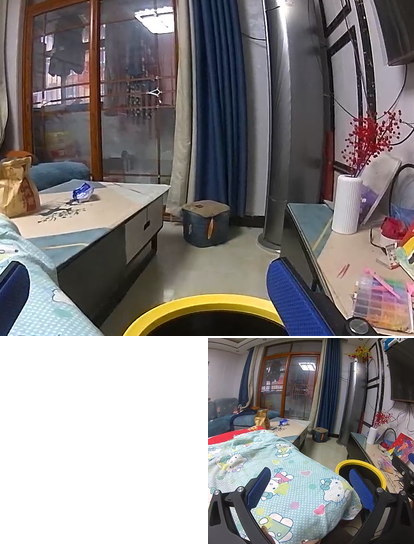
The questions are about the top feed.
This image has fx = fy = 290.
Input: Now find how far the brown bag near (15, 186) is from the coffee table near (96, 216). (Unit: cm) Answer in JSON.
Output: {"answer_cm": 36}
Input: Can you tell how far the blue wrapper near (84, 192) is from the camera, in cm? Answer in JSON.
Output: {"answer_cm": 129}
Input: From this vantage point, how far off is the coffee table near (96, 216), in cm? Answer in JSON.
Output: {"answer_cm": 109}
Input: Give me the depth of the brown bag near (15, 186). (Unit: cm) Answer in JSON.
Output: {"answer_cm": 99}
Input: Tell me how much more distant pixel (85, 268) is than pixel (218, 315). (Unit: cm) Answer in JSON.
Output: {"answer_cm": 39}
